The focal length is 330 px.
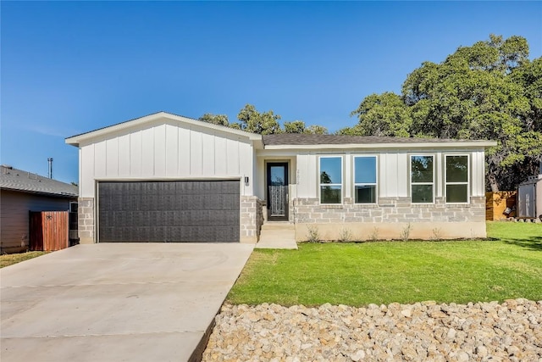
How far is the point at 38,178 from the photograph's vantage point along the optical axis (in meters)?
16.0

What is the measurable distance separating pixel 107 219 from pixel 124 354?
8754 millimetres

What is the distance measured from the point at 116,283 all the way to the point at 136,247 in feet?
13.5

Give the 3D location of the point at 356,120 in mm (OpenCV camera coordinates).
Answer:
(7212, -5095, 28328)

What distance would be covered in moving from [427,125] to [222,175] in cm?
1720

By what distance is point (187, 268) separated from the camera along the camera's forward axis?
23.9 feet

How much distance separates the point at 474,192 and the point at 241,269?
8994 millimetres

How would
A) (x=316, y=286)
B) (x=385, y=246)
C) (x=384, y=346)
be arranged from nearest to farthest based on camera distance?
1. (x=384, y=346)
2. (x=316, y=286)
3. (x=385, y=246)

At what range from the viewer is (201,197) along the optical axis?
10.9 metres

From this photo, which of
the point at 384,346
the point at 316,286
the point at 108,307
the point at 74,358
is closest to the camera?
the point at 74,358

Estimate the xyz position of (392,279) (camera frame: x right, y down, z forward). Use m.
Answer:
(2.26, 1.83, 6.21)

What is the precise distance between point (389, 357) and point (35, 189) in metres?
13.5

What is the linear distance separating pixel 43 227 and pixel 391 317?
38.8 ft

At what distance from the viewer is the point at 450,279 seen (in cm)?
615

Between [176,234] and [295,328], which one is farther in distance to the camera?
[176,234]

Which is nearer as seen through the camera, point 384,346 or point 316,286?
point 384,346

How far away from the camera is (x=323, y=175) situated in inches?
464

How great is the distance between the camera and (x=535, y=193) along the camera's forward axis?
17.9m

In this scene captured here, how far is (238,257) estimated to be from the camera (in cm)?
845

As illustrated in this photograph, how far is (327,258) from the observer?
331 inches

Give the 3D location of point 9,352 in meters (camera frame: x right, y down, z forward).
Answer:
(-2.71, 1.77, 3.47)

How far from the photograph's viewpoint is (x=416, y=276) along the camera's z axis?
6363 mm

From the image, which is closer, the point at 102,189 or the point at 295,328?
the point at 295,328
